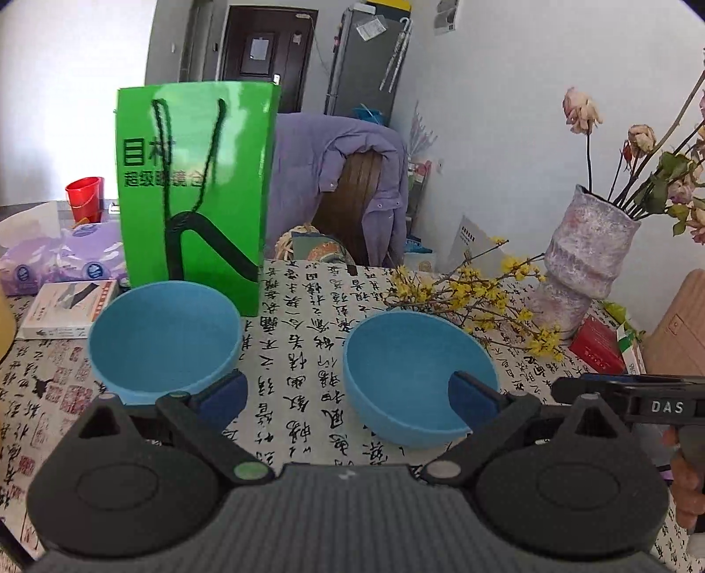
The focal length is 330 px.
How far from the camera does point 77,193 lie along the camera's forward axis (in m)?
1.50

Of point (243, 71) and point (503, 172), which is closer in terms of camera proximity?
point (503, 172)

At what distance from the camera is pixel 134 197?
283mm

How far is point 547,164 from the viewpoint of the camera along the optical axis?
90.9cm

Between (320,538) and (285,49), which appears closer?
(320,538)

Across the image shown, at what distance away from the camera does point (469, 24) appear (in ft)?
4.10

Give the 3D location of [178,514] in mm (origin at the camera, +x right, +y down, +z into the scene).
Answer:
(-29, 37, 41)

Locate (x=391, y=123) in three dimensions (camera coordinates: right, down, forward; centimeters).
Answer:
(35.4, -142.6, 248.8)

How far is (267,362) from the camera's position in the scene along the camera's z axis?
0.34 m

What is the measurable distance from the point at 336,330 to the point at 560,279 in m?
0.34

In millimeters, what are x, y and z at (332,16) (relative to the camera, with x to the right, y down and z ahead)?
(-208, -3527, 3090)

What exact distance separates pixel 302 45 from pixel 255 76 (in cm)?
72.9

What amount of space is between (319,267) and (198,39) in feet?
12.20

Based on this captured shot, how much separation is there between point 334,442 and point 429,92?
2163 mm

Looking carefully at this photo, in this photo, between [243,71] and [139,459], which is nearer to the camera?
[139,459]

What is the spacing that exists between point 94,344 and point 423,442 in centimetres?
28.6

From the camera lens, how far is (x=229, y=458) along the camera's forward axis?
6.1 centimetres

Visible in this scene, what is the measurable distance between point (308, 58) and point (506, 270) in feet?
14.51

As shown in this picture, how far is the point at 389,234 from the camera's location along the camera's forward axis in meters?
1.03

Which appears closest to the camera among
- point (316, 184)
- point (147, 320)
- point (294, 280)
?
point (147, 320)

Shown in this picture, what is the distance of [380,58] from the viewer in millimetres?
2205

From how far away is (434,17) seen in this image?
1608 mm

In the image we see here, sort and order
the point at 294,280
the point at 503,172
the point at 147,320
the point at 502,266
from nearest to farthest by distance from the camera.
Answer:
1. the point at 147,320
2. the point at 502,266
3. the point at 294,280
4. the point at 503,172
